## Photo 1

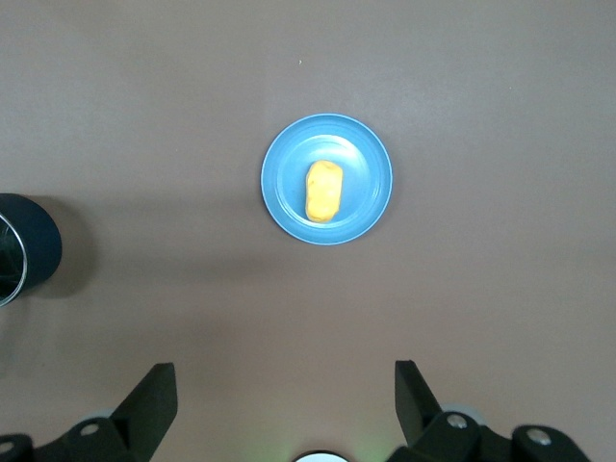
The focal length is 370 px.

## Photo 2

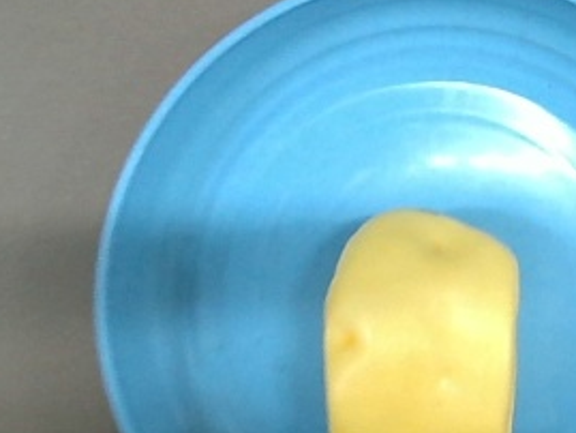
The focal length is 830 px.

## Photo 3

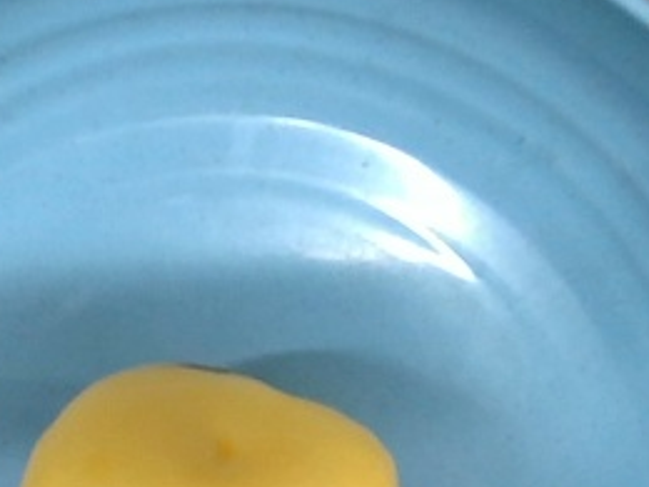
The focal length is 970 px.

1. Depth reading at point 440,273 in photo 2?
Its depth is about 8.5 in.
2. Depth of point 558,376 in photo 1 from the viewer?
Its depth is about 25.7 in.
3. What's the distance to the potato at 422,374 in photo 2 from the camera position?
8.3 in.
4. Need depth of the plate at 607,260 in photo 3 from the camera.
The camera is 5.8 in from the plate at 607,260 in photo 3.
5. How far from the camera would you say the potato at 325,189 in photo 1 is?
That's 21.3 in.
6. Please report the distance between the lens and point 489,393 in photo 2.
Estimated at 8.4 in.
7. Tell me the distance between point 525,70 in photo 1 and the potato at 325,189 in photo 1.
roughly 13.4 in
